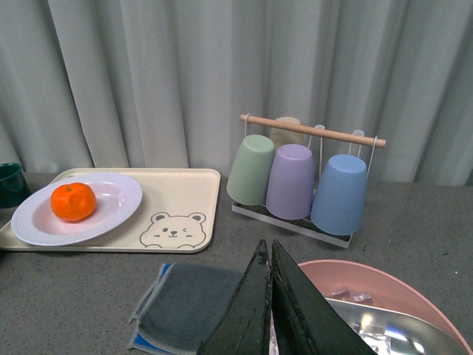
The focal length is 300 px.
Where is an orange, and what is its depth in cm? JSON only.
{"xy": [72, 201], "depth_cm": 52.8}
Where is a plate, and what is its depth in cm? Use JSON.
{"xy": [37, 225], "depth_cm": 51.6}
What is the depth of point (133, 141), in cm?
69.6
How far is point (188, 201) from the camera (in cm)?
62.2
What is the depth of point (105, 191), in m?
0.636
